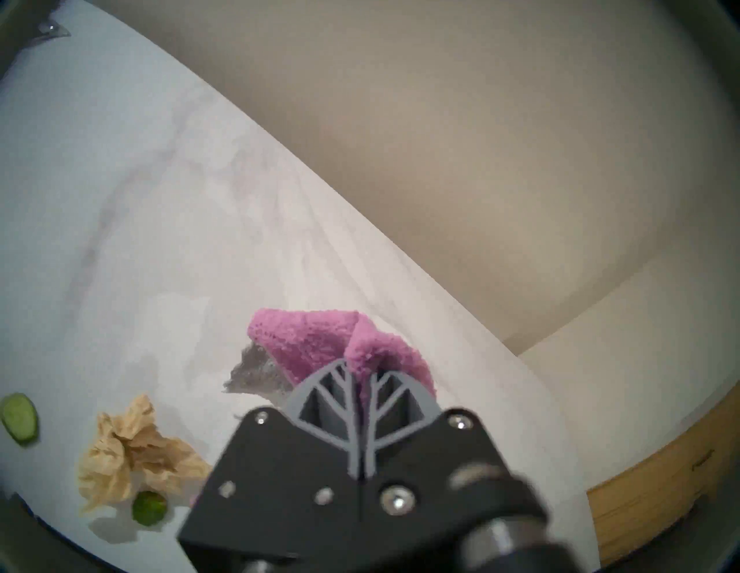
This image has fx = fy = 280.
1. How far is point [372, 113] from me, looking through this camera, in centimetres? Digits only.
73.2
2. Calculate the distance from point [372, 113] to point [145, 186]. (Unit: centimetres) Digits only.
62.9
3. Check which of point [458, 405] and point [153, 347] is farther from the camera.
point [458, 405]
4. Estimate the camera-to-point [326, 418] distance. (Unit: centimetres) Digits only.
8.0
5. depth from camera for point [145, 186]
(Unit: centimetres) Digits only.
28.4
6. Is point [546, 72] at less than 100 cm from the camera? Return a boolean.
true
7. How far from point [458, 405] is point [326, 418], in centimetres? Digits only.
41.4
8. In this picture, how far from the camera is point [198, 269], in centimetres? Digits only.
27.0
